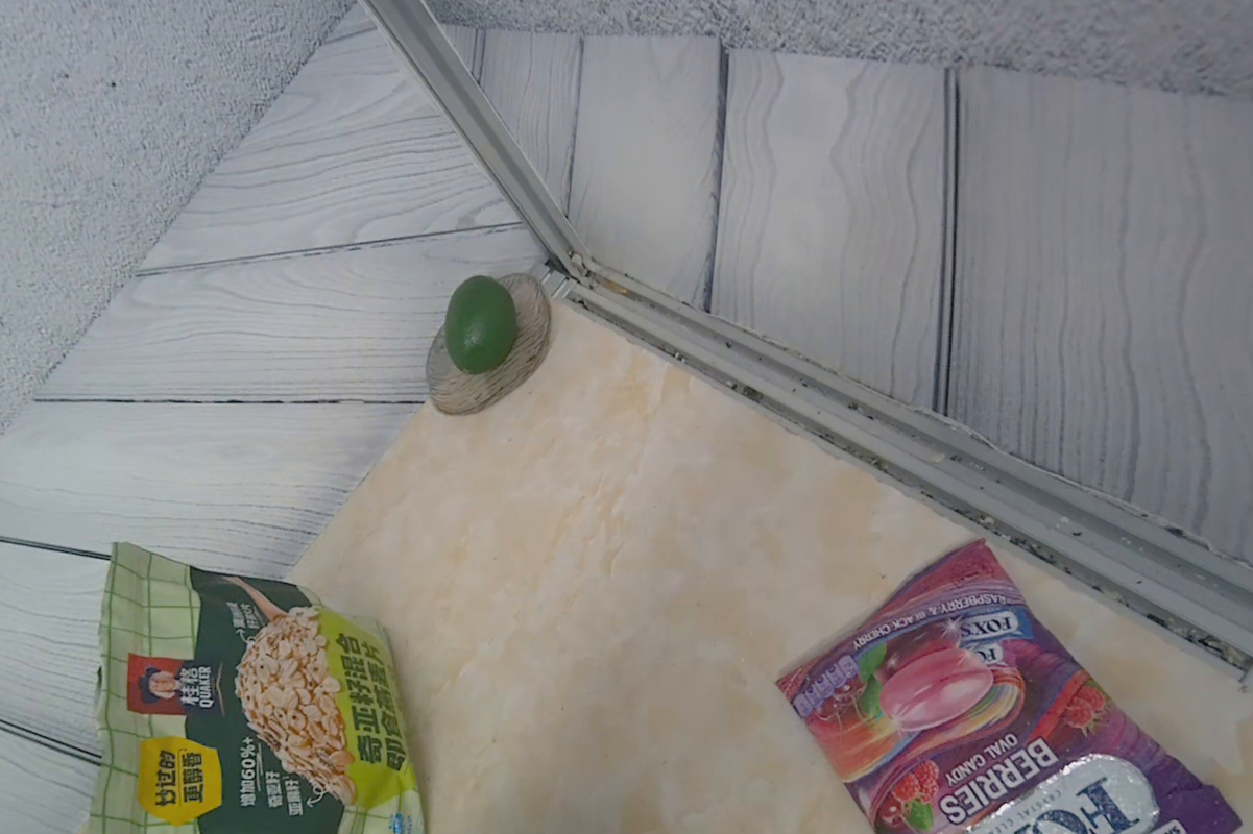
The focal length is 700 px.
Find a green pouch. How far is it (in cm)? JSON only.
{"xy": [252, 720], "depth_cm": 41.5}
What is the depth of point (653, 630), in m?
0.448
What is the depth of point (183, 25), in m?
0.535
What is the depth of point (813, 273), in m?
0.453
